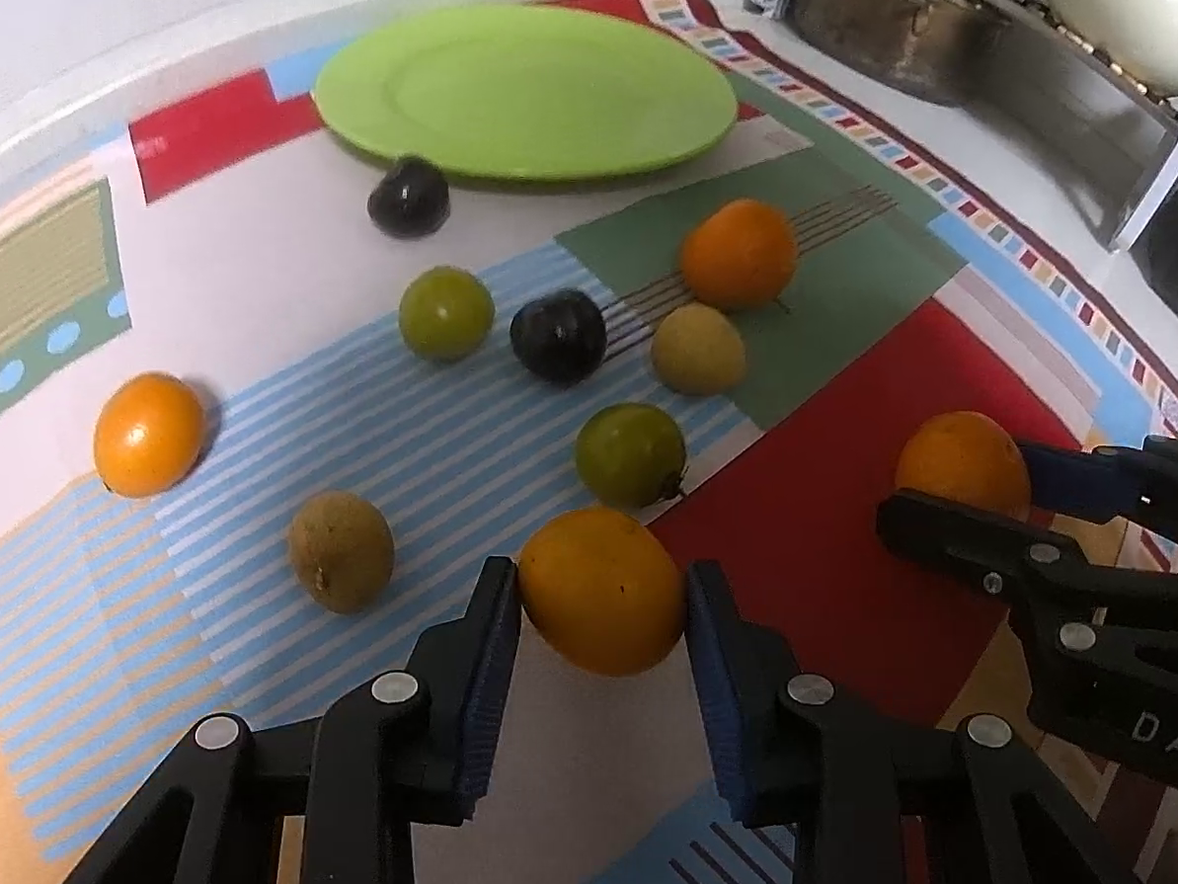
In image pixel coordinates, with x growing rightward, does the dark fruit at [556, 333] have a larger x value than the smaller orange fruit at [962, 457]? no
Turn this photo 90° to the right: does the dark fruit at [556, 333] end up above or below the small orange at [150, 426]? below
